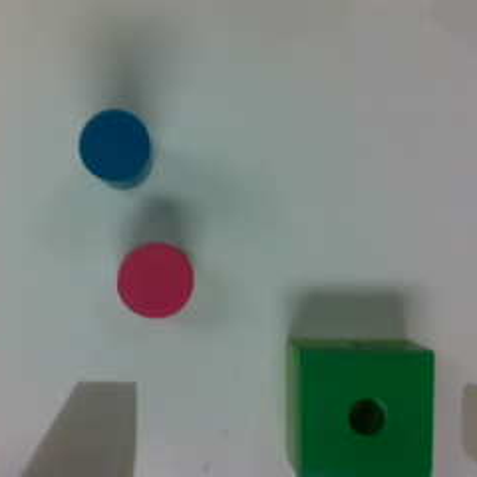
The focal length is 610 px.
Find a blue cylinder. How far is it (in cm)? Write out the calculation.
Pixel: (116, 148)
Endpoints: (115, 110), (115, 185)
Size in the image = 185 - 110 = 75 px
Actual size: about 3.0 cm
Distance = focal length * actual size / size in the image = 610 * 3.0 / 75 = 24.4 cm
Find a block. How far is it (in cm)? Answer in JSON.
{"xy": [360, 402], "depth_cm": 29.6}
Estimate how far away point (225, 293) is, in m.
0.302
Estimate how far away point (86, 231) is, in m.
0.301
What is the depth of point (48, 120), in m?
0.300
